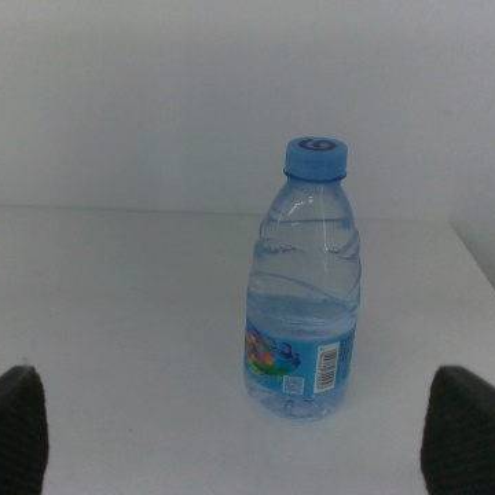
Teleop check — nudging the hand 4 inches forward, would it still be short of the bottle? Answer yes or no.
yes

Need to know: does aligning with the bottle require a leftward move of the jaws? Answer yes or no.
no

